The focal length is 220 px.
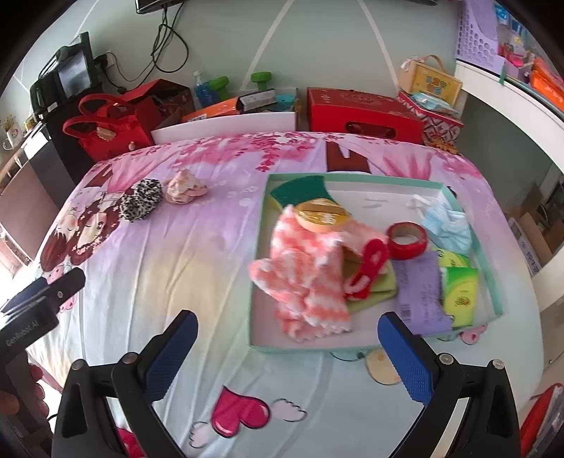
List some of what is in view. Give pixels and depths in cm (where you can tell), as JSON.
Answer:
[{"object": "shallow teal tray", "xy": [265, 317], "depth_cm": 20.7}, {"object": "white shelf", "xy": [510, 92]}, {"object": "red box", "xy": [363, 112], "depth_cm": 46.5}, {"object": "green cloth", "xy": [300, 188], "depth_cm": 26.7}, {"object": "blue face mask", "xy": [448, 225], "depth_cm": 20.1}, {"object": "red tape roll", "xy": [406, 240]}]

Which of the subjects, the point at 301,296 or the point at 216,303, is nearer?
the point at 301,296

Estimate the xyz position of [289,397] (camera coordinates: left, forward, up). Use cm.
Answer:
(-0.3, 15.9, -13.3)

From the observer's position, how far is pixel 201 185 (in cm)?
30.5

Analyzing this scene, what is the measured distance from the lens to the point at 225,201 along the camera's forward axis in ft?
1.024

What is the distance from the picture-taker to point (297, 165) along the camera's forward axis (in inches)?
14.26

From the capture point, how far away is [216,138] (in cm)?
44.8

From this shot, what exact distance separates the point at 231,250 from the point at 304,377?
0.541ft

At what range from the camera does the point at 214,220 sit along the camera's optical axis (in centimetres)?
28.8

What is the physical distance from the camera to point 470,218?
270 mm

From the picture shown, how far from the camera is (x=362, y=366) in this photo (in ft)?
0.566

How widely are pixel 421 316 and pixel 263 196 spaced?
22.3cm

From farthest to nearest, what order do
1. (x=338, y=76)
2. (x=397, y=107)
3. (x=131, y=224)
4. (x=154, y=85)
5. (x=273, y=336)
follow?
(x=338, y=76) > (x=397, y=107) > (x=154, y=85) > (x=131, y=224) > (x=273, y=336)

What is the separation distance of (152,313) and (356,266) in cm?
23.1

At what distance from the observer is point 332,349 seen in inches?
6.71

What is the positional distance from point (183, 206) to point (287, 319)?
239 mm

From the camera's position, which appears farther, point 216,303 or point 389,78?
point 389,78

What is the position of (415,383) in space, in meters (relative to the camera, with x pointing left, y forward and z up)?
(-0.051, 0.061, -0.053)
